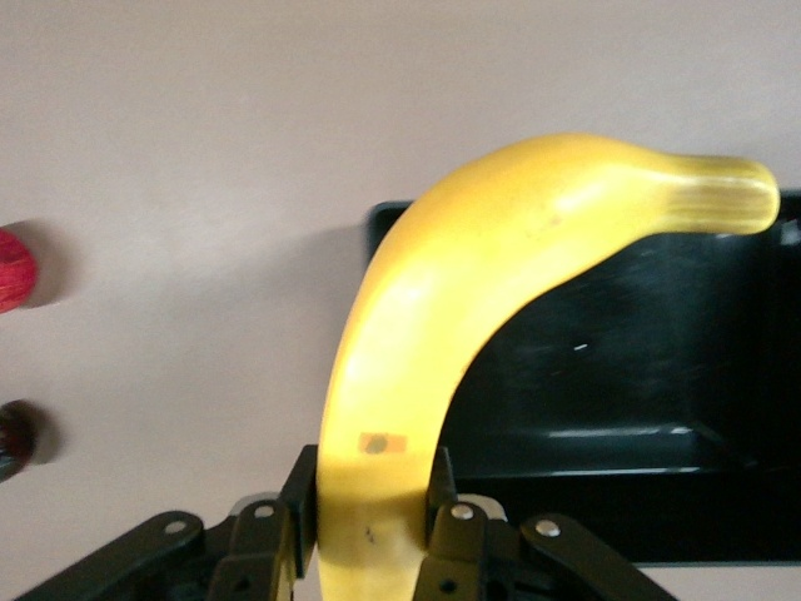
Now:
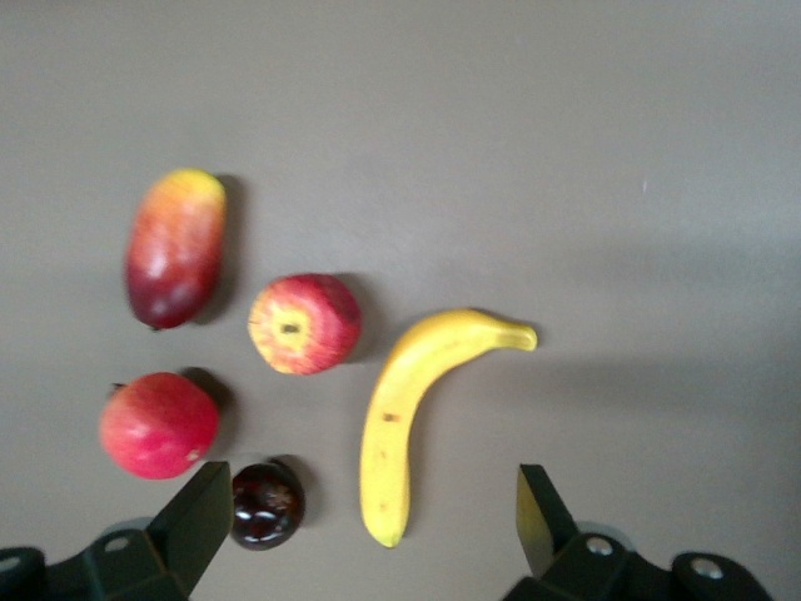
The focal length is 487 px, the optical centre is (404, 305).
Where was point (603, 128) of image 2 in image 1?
[198, 52]
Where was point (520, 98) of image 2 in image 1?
[121, 33]
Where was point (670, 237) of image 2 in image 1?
[275, 139]
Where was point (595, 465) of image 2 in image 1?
[269, 346]
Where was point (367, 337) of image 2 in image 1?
[52, 277]
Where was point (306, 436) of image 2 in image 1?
[24, 380]
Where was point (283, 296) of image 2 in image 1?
out of view
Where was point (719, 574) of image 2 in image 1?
on the gripper
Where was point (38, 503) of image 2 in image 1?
out of view
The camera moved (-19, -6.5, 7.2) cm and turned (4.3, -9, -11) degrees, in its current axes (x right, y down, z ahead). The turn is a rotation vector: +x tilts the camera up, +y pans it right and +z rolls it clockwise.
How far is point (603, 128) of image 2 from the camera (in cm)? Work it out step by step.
Same point in image 1: (198, 52)
Lens distortion: small
Without the rotation = (198, 52) rotated by (-4.3, 9, 11) degrees = (332, 82)
Shift in x = 332 - 603 = -271 px
Pixels from centre = 332 - 404 = -72 px
Depth = (focal length × move right - pixels from centre × move ahead) / shift = (487 × (-19) - (-72) × 7.2) / (-271) = (-9253 - (-518.4)) / (-271) = -8734.6 / (-271) = 32.2 cm
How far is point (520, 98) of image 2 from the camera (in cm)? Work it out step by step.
Same point in image 1: (121, 33)
Lens distortion: small
Without the rotation = (121, 33) rotated by (-4.3, 9, 11) degrees = (270, 58)
Shift in x = 270 - 520 = -250 px
Pixels from centre = 270 - 404 = -134 px
Depth = (focal length × move right - pixels from centre × move ahead) / shift = (487 × (-19) - (-134) × 7.2) / (-250) = (-9253 - (-964.8)) / (-250) = -8288.2 / (-250) = 33.2 cm
